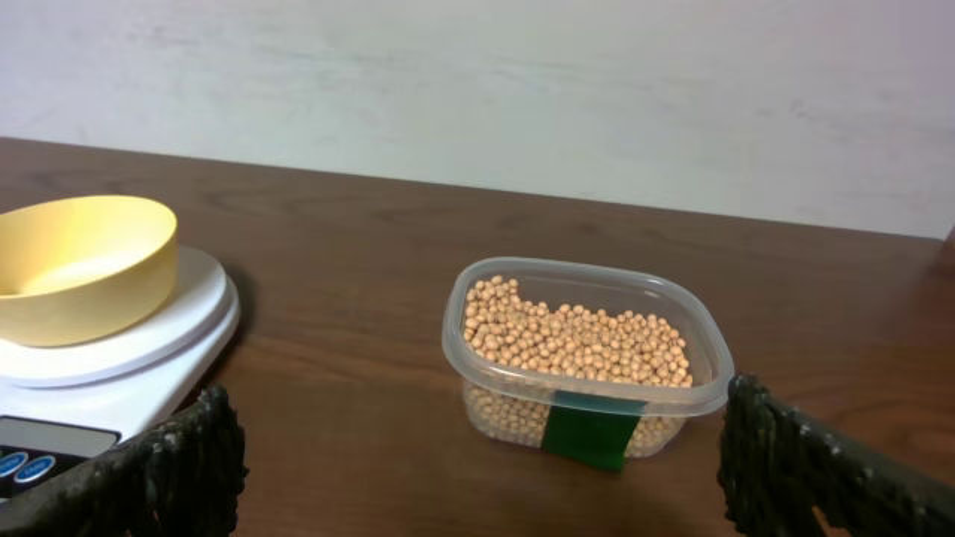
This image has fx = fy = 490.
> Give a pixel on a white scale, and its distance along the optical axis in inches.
[90, 403], 10.5in
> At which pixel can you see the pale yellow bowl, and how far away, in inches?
[78, 264], 13.1in
